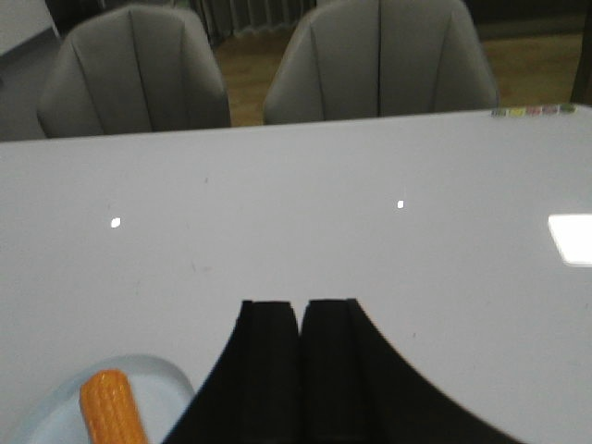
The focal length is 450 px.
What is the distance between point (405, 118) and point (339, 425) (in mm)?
832

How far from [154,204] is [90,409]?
1.244 ft

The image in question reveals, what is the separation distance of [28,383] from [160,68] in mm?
849

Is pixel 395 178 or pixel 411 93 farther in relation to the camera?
pixel 411 93

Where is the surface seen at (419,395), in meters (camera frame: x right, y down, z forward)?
(0.020, 0.030, 0.074)

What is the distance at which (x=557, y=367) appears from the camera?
1.423 feet

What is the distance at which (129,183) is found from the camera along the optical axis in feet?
2.639

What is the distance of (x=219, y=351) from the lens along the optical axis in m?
0.500

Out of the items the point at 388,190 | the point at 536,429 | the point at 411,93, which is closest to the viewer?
the point at 536,429

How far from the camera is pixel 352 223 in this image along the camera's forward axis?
0.640 meters

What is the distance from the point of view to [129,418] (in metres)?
0.410

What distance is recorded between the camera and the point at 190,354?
501mm

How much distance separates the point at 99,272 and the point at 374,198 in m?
0.404

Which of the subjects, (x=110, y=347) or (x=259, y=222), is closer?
(x=110, y=347)

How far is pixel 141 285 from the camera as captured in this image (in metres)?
0.598

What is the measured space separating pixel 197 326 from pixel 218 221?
0.640 feet

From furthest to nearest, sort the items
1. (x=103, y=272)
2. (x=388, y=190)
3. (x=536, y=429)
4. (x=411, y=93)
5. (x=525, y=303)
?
1. (x=411, y=93)
2. (x=388, y=190)
3. (x=103, y=272)
4. (x=525, y=303)
5. (x=536, y=429)

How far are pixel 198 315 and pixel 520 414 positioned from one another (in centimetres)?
34.6

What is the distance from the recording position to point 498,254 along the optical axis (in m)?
0.558

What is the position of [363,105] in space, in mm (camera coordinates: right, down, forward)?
(157, -233, 1010)

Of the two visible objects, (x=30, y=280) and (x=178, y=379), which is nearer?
(x=178, y=379)

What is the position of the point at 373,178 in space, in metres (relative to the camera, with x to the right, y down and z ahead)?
(0.127, -0.051, 0.720)

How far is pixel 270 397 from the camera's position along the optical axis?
0.078 meters
